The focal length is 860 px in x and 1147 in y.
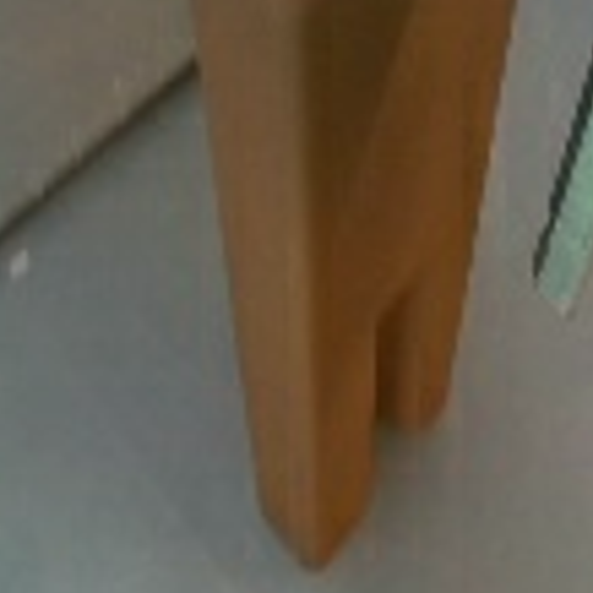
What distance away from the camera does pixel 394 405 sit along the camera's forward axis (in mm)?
236

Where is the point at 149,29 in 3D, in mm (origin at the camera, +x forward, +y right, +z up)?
(283, -49, 67)

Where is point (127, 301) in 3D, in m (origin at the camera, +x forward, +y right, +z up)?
(0.262, -0.051, -0.001)

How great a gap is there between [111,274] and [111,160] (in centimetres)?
3.4

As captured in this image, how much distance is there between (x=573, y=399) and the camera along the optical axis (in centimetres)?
24.2

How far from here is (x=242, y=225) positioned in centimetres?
14.2

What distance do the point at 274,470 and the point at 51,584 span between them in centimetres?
6.9

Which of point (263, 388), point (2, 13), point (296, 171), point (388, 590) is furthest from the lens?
point (2, 13)

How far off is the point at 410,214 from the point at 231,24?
0.056 metres

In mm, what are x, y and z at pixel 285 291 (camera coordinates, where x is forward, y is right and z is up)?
(143, -2, 1)

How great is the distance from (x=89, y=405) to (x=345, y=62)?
0.516 ft

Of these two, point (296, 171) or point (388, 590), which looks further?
point (388, 590)

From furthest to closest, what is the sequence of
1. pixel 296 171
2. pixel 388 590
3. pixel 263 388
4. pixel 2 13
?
pixel 2 13 > pixel 388 590 > pixel 263 388 > pixel 296 171

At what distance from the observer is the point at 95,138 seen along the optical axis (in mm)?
277

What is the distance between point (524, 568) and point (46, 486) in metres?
0.130

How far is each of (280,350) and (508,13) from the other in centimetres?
6.2

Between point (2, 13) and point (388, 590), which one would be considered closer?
point (388, 590)

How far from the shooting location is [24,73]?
26.4cm

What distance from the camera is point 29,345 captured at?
25.7 centimetres

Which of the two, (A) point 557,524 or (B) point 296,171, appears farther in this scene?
(A) point 557,524

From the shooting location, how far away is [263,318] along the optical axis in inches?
6.20

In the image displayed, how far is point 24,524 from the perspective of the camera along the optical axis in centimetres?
23.4

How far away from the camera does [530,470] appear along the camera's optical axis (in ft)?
0.769
